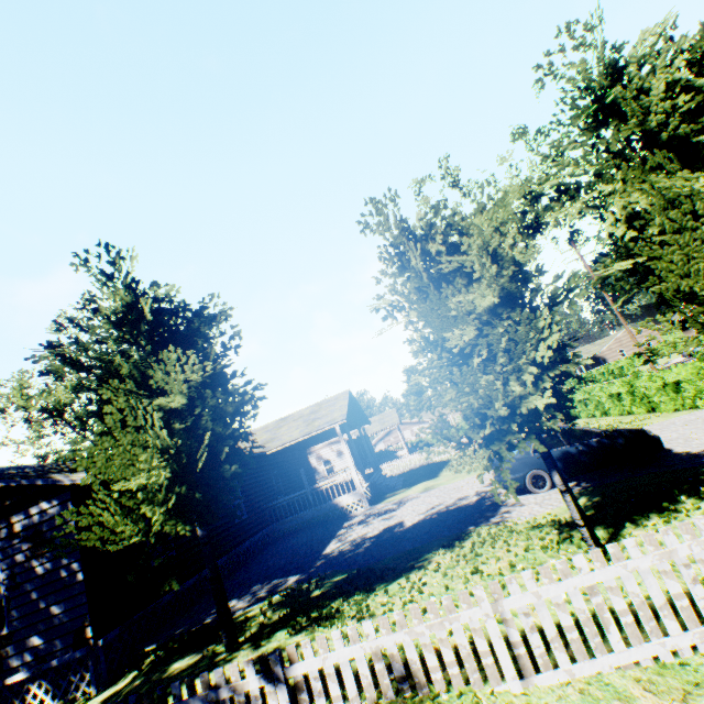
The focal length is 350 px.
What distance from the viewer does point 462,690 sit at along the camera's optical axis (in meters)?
4.09

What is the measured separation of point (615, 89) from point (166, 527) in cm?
1139

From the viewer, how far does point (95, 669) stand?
7.71 metres

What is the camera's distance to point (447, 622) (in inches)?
168

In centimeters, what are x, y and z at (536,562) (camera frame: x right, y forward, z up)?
(315, 603, -361)

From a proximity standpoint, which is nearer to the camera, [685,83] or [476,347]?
[476,347]

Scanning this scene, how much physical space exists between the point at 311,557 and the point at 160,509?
23.0 feet

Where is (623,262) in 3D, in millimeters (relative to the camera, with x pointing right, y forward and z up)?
(5699, 7398, 1884)

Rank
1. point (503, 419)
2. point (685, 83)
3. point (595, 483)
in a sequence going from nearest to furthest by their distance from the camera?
point (503, 419)
point (685, 83)
point (595, 483)

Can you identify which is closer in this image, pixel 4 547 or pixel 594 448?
pixel 4 547

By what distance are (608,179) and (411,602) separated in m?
9.11

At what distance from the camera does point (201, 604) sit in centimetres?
1027

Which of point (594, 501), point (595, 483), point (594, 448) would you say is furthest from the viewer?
point (594, 448)

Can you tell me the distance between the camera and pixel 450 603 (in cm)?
433

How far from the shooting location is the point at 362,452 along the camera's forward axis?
141 ft

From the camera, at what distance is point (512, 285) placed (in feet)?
18.6

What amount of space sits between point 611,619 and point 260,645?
534 centimetres

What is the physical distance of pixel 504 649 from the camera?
13.3ft

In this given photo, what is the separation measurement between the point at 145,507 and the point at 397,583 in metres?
4.85

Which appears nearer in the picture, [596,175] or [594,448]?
[596,175]

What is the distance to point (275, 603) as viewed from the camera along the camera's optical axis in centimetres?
811

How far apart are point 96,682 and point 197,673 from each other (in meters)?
3.93

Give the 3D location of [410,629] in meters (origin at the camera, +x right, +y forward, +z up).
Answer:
(0.72, 4.30, -3.39)
